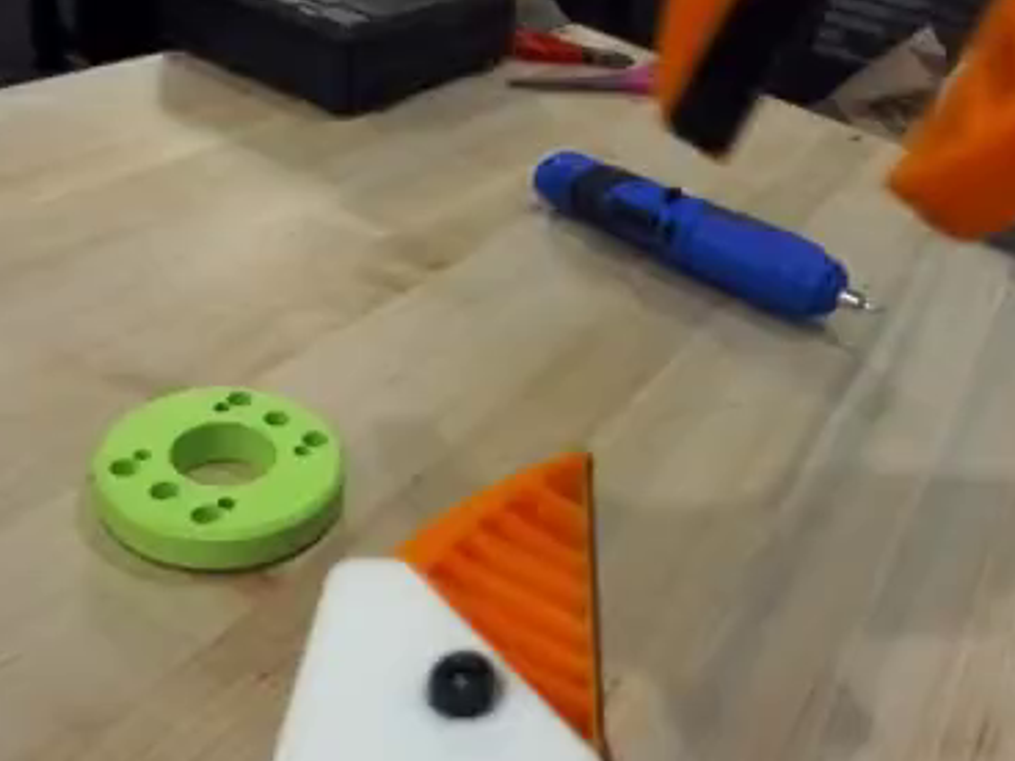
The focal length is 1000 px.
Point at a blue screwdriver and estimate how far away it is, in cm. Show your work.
Pixel: (754, 260)
Opposite edges: (539, 163), (866, 310)
Apparent size = sqrt((866 - 539)**2 + (310 - 163)**2) = 359 px
True size ~ 22.4 cm
Depth = focal length * true size / apparent size = 1000 * 22.4 / 359 = 62.4 cm
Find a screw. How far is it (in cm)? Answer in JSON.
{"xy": [459, 679], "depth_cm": 14.6}
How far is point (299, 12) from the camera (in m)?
0.676
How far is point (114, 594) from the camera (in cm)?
34.3
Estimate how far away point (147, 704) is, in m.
0.313
